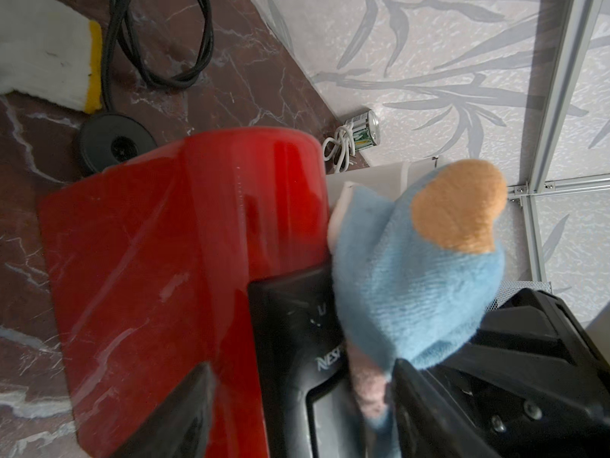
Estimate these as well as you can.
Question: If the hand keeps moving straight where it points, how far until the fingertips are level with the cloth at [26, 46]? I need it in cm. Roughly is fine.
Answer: Still 15 cm.

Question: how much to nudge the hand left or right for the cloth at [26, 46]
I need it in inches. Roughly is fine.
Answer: 7 in left, approximately.

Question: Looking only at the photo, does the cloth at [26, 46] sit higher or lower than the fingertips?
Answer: In the photo, the cloth at [26, 46] appears higher than the fingertips.

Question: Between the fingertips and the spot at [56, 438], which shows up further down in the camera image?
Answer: In the camera image, the spot at [56, 438] appears further down.

